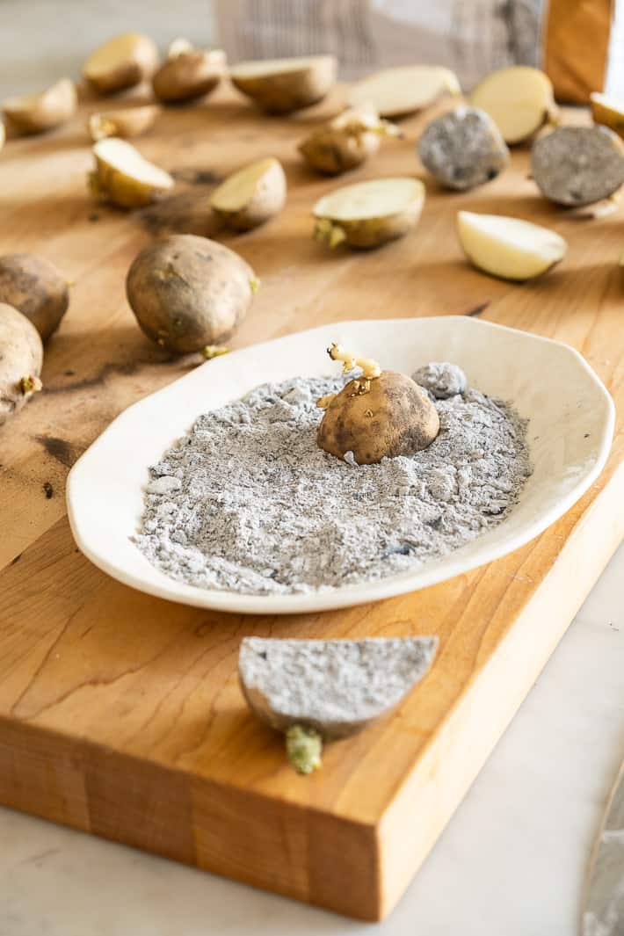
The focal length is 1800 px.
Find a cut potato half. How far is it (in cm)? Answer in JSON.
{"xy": [509, 245], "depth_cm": 98.0}
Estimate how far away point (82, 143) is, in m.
1.210
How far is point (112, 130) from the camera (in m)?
1.180
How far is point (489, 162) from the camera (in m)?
1.082
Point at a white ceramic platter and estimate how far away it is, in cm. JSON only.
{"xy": [303, 353], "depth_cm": 86.1}
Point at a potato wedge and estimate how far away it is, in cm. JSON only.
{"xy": [368, 212], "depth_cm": 101.7}
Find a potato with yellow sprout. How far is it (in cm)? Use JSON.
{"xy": [375, 414], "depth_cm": 78.1}
